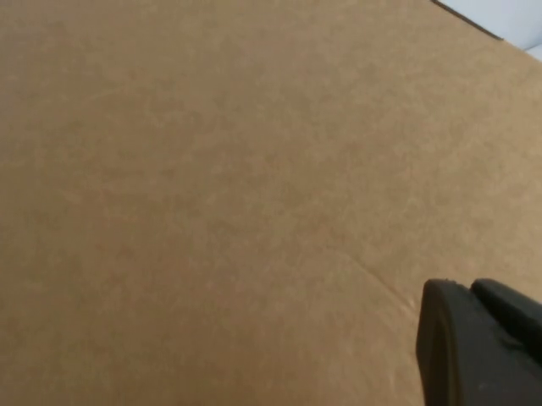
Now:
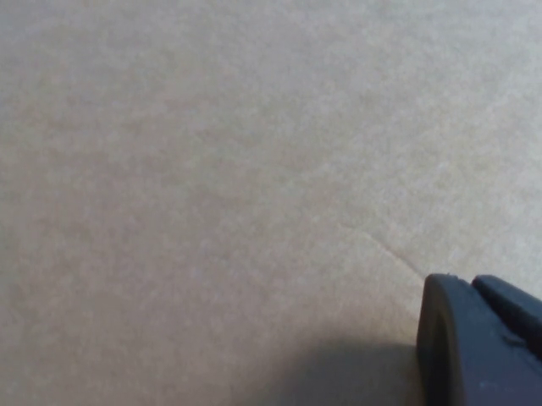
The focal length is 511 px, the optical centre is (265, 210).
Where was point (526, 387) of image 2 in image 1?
on the gripper
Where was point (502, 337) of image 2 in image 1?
on the gripper
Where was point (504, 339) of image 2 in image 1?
on the gripper
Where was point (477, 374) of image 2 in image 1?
on the gripper
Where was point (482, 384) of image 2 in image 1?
on the gripper
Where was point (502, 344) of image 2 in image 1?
on the gripper
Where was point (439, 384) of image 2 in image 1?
on the gripper
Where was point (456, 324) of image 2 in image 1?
on the gripper
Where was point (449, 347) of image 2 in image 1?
on the gripper
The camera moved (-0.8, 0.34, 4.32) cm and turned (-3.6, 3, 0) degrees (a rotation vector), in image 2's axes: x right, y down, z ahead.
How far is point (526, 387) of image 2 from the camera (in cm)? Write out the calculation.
Match in image 1: it moves with the camera, so can't triangulate
Depth by eye ≈ 7.5 cm
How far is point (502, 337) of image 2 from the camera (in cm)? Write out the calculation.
Match in image 1: it moves with the camera, so can't triangulate
Depth by eye ≈ 9.0 cm
